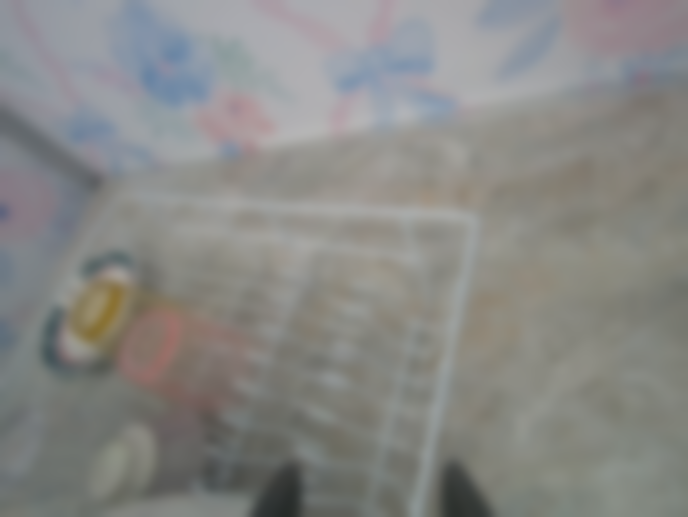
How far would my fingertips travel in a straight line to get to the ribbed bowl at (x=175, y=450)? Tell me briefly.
Close to 31.3 centimetres.
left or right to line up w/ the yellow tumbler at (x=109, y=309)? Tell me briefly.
Pretty sure it's left.
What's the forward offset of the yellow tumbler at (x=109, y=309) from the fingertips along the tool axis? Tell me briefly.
25.6 centimetres from the fingertips.
